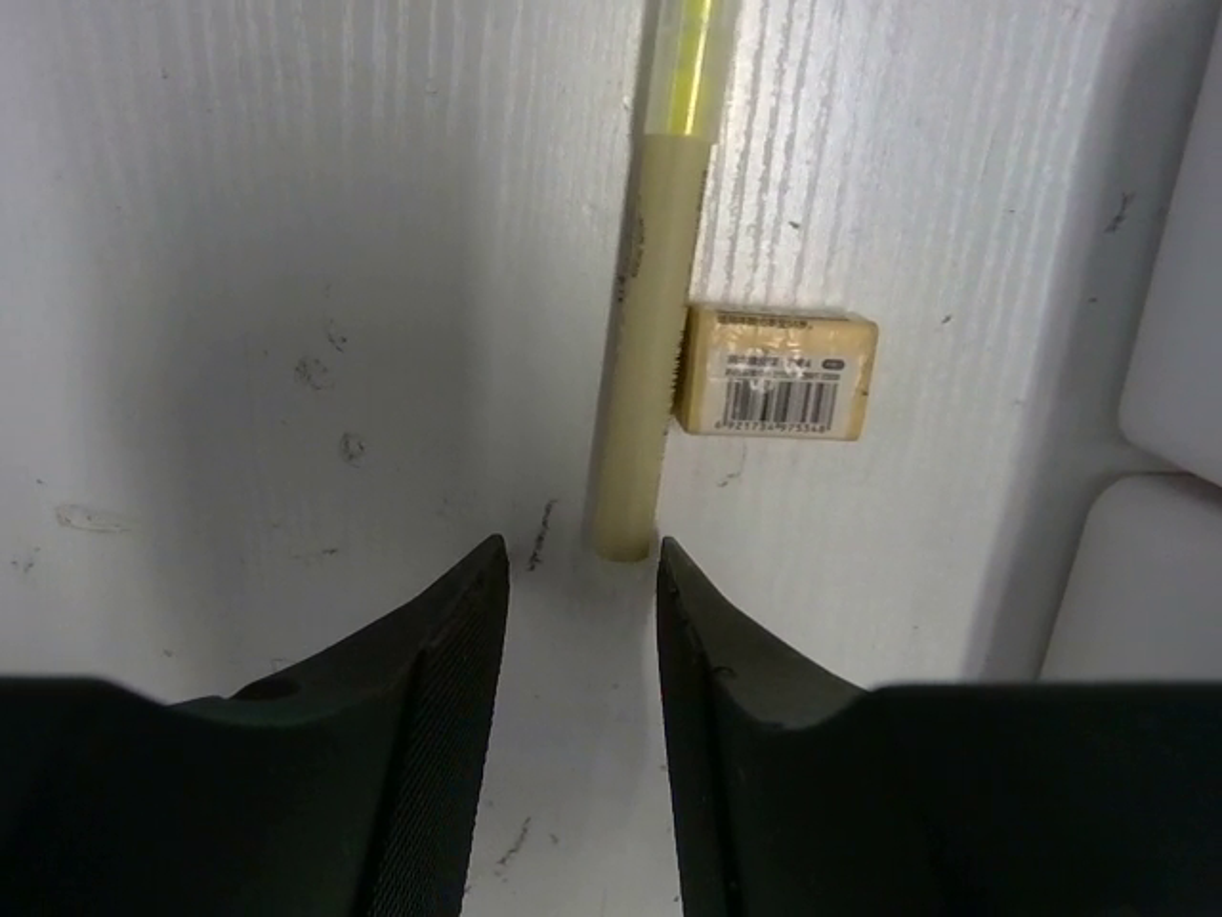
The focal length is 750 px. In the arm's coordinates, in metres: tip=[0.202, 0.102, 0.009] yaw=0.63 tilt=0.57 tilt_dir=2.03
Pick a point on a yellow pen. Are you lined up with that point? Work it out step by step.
Yellow pen: pixel (640, 383)
Where the gripper would land: (579, 548)
Offset right in the picture ~ 0.011 m
Offset up in the picture ~ 0.035 m
Picture right, in the arm's axes = (cos(yaw), sin(yaw)) = (cos(0.63), sin(0.63)) = (0.808, 0.589)
Picture up, in the arm's axes = (-sin(yaw), cos(yaw)) = (-0.589, 0.808)
Move = offset right * picture right + offset up * picture up = 0.011 * (0.808, 0.589) + 0.035 * (-0.589, 0.808) = (-0.012, 0.035) m
Goal = tip + move = (0.202, 0.102) + (-0.012, 0.035) = (0.190, 0.137) m
Distance to move = sqrt((-0.012)**2 + 0.035**2) = 0.037 m
Lined up (within 0.02 m)? 0.037 >= 0.02, so no
